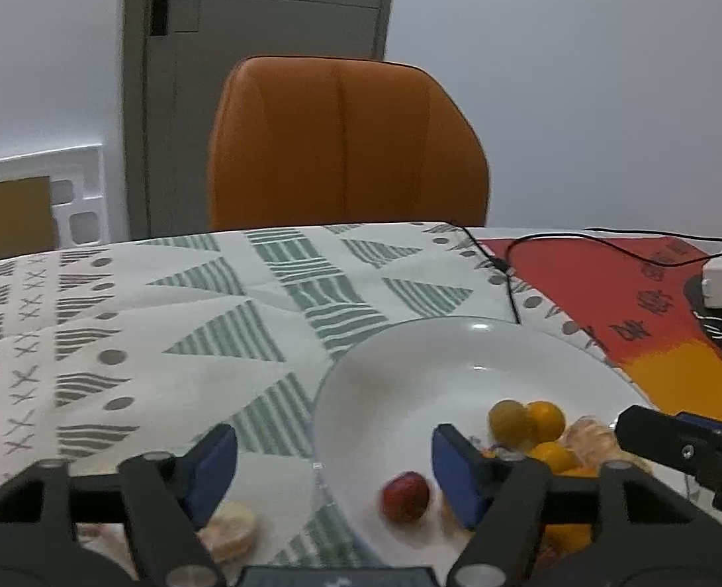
distance camera the spot at pixel column 111, row 118
In millimetres, please.
Answer:
1364 mm or so.
distance camera the spot at pixel column 661, row 521
In millimetres, please.
Answer:
73 mm or so.
distance camera the spot at pixel column 29, row 367
In millimetres, please.
Answer:
268 mm or so.
